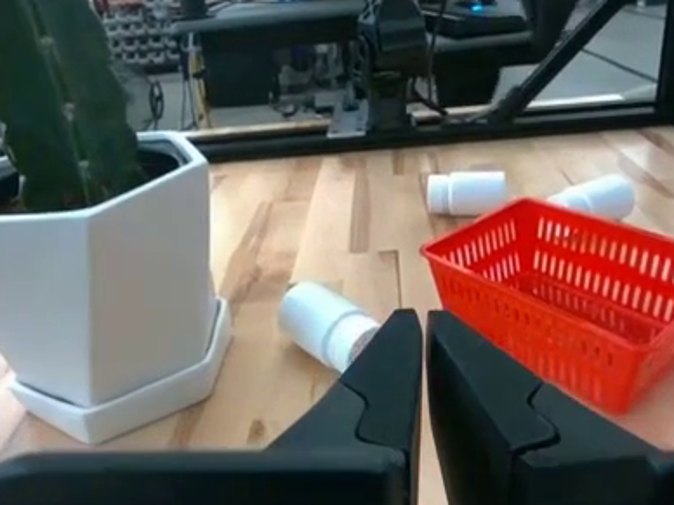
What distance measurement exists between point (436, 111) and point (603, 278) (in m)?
0.405

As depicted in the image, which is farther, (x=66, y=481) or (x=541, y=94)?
(x=541, y=94)

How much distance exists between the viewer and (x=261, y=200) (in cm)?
59.6

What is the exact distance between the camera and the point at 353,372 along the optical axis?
0.078 meters

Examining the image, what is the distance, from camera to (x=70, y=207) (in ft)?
0.961

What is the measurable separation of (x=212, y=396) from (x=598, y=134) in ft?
1.844

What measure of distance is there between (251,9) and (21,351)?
1.007 metres

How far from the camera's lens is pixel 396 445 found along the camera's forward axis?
0.194ft

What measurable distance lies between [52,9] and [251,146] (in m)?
0.456

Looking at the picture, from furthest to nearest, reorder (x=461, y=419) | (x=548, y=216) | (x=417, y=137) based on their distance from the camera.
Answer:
1. (x=417, y=137)
2. (x=548, y=216)
3. (x=461, y=419)

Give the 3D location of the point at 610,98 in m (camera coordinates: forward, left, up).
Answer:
(0.717, -0.363, 0.205)

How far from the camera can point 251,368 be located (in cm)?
37.3

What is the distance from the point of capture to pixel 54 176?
11.09 inches

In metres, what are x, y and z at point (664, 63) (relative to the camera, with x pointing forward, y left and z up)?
(0.665, -0.407, 0.235)

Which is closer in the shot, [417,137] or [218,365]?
[218,365]

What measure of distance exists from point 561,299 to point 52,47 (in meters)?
0.352

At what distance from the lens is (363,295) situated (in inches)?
16.81

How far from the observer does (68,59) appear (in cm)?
26.5

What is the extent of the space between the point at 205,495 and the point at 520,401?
45mm

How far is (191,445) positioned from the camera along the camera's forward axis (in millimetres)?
326

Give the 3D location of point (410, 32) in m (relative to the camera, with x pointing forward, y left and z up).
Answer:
(0.630, -0.085, 0.252)

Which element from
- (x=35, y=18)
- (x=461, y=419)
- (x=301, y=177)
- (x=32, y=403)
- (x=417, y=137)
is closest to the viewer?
(x=461, y=419)

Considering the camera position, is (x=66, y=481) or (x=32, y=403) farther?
(x=32, y=403)
